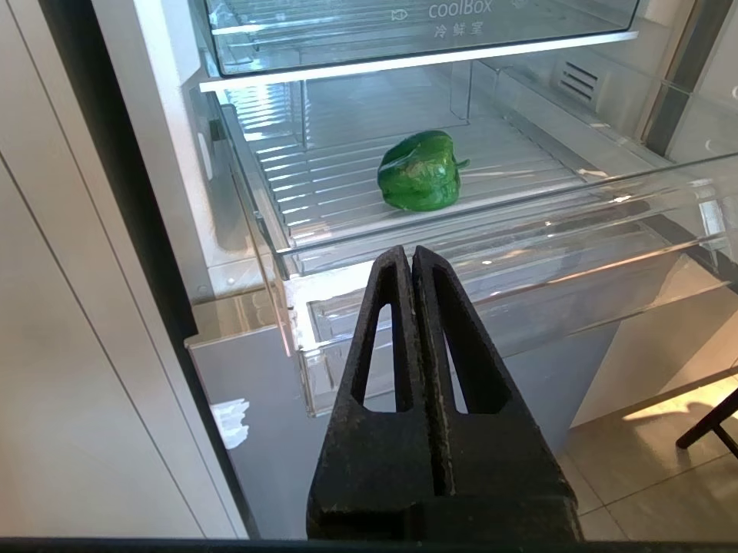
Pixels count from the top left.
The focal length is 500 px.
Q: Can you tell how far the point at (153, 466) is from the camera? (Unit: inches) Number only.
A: 29
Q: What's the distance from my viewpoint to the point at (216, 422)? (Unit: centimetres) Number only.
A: 57
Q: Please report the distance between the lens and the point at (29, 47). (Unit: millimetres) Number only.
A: 369
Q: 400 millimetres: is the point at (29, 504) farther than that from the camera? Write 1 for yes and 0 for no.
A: 1
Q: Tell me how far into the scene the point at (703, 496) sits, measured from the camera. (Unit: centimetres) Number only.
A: 117
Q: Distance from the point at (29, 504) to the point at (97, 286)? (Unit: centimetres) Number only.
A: 39
